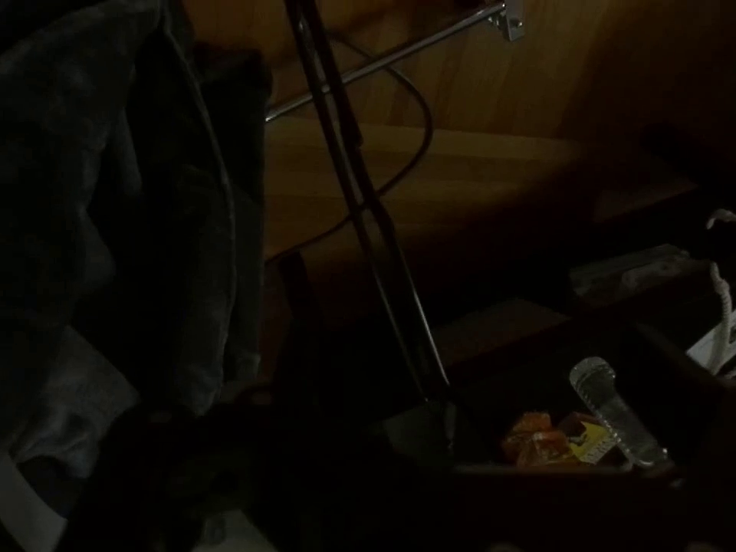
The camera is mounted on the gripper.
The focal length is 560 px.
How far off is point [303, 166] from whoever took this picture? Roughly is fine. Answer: Point [303, 166] sits about 40 in away.
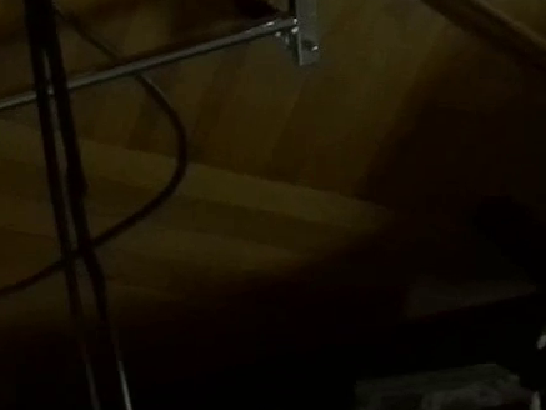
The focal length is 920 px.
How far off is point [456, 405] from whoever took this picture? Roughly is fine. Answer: Point [456, 405] sits about 48 in away.
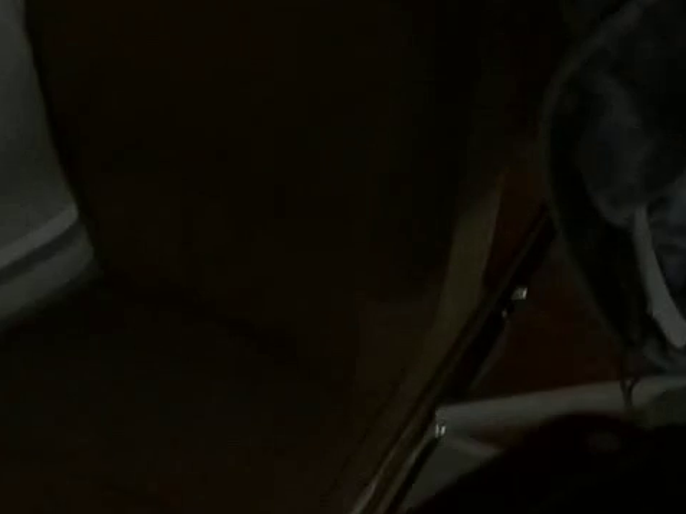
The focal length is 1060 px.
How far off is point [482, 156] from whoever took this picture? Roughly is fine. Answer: Point [482, 156] sits about 48 in away.
